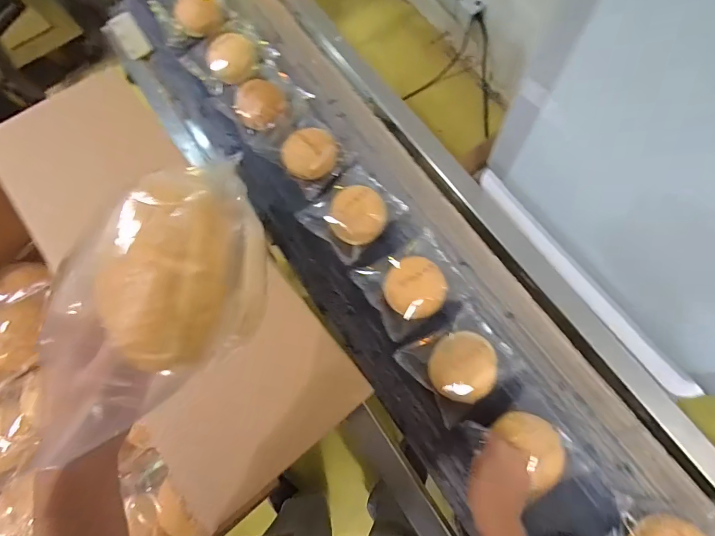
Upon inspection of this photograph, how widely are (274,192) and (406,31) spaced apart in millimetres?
1414

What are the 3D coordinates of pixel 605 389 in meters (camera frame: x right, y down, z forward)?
(0.373, 0.183, 0.601)

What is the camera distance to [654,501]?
0.542 metres

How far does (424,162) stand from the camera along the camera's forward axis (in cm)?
73.3

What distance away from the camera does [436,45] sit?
5.684ft

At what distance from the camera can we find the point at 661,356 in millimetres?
739

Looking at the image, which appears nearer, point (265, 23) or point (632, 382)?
point (632, 382)

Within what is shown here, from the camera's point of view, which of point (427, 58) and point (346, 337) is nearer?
point (346, 337)

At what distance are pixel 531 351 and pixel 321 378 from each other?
1.206 feet

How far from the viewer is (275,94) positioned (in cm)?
78.1

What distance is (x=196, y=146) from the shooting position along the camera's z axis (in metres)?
0.812

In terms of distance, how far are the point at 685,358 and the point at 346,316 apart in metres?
0.614

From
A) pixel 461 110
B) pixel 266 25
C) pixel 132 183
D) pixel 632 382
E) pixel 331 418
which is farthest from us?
pixel 461 110

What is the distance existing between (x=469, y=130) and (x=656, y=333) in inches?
46.56

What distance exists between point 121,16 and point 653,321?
1.287 metres

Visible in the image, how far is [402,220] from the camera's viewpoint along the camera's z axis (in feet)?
2.317

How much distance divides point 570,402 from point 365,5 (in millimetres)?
1857

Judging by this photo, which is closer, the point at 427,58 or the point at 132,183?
the point at 132,183

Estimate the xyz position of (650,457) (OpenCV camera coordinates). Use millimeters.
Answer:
(415, 268, 566)

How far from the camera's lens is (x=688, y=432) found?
56.8cm

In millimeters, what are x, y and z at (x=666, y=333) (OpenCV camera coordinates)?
(577, 122, 746)

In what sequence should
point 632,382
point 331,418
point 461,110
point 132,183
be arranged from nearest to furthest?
point 331,418, point 632,382, point 132,183, point 461,110

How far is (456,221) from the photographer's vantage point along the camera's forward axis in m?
0.702
